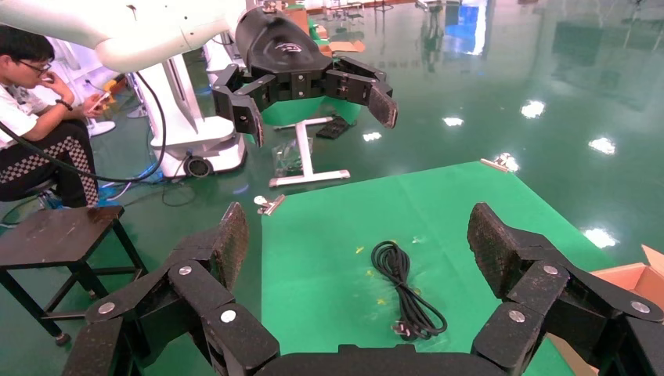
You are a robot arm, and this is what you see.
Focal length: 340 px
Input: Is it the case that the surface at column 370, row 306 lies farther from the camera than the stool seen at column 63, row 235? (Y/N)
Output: N
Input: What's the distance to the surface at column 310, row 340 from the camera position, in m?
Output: 0.493 m
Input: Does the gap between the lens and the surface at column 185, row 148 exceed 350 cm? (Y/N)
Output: N
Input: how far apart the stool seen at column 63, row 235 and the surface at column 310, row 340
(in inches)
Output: 42.2 in
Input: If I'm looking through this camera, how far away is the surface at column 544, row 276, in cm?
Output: 9.5 cm
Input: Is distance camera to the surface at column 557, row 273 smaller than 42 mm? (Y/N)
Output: N
